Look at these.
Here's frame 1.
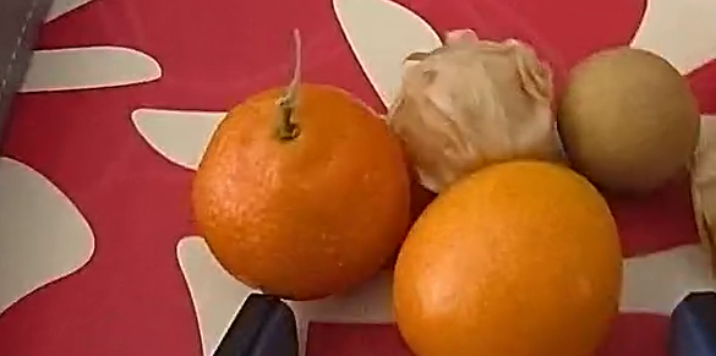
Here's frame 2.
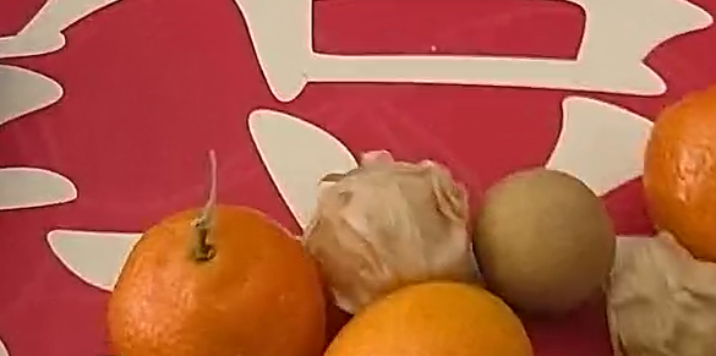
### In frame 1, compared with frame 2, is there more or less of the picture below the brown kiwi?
more

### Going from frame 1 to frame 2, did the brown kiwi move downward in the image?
yes

